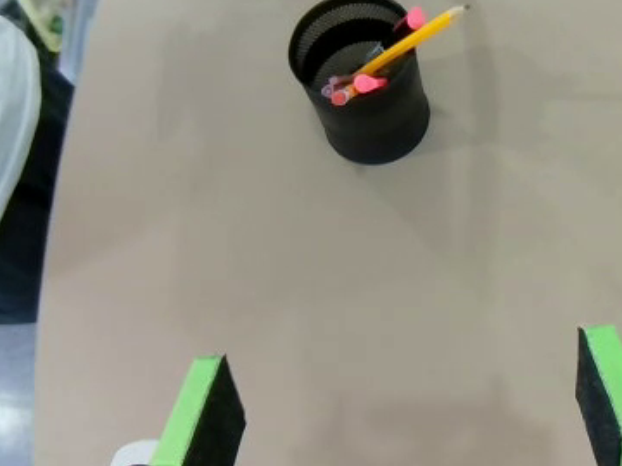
Find the distance between the surface at (619, 320) and the camera.
Options: 37.9 cm | 21.2 cm
37.9 cm

Find the distance between the surface at (68, 25) and the camera.
Options: 165.8 cm | 318.6 cm
165.8 cm

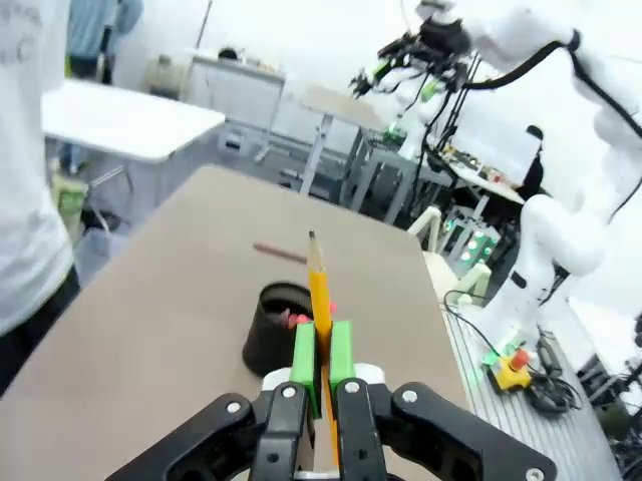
Find the distance between the surface at (253, 300) and the camera.
Options: 26.3 cm | 55.5 cm
55.5 cm

Find the distance between the surface at (581, 116) and the camera.
Options: 309.9 cm | 162.5 cm
309.9 cm

